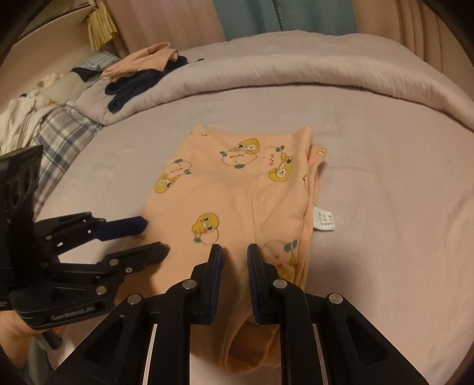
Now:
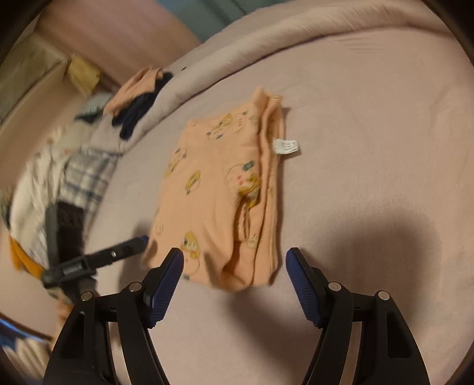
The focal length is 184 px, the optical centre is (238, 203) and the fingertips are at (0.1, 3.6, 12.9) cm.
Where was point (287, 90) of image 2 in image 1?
[324, 138]
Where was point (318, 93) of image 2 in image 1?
[357, 158]
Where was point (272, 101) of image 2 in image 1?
[319, 155]
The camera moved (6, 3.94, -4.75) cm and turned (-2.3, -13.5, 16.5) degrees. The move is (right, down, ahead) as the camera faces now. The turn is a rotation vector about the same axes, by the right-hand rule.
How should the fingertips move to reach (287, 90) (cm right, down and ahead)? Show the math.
Same point in image 1: (324, 138)
Lens distortion: large, but it has little effect on this depth
With the camera's turn undone = (324, 138) rotated by (2.3, 13.5, -16.5) degrees = (358, 87)
Shift in x = 358 - 287 = 71 px
Pixels from centre = 358 - 238 = 120 px
Depth = (focal length * move right - pixels from centre * move ahead) / shift = (184 * 6 - 120 * (-4.75)) / 71 = (1104 - (-570)) / 71 = 1674 / 71 = 23.6 cm
Right of the camera: about 7.6 cm
Down from the camera: about -17.4 cm
From the fingertips = (right, down, depth) - fingertips = (7.6, -17.4, 23.6) - (0.1, 3.6, 12.9) = (7.5, -21.0, 10.7) cm
Is that point where the fingertips would close? no
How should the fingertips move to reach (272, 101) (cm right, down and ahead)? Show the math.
Same point in image 1: (319, 155)
Lens distortion: large, but it has little effect on this depth
With the camera's turn undone = (319, 155) rotated by (2.3, 13.5, -16.5) degrees = (357, 109)
Shift in x = 357 - 272 = 85 px
Pixels from centre = 357 - 238 = 119 px
Depth = (focal length * move right - pixels from centre * move ahead) / shift = (184 * 6 - 119 * (-4.75)) / 85 = (1104 - (-565.25)) / 85 = 1669.25 / 85 = 19.6 cm
Right of the camera: about 4.2 cm
Down from the camera: about -12.4 cm
From the fingertips = (right, down, depth) - fingertips = (4.2, -12.4, 19.6) - (0.1, 3.6, 12.9) = (4.1, -16.0, 6.7) cm
Is that point where the fingertips would close? no
